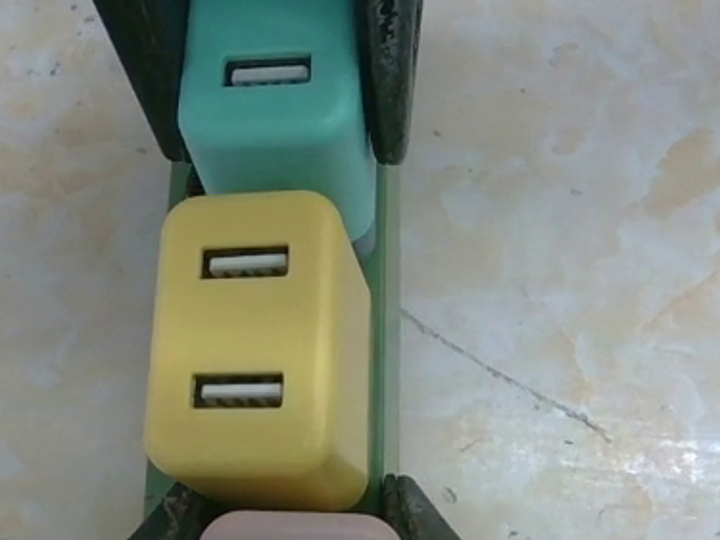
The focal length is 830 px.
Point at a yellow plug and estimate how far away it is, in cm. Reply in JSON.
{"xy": [260, 331], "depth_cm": 10.9}
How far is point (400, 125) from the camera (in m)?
0.12
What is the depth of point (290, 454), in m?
0.10
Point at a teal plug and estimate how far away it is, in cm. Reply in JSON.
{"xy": [271, 106], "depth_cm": 11.3}
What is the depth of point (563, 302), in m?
0.20
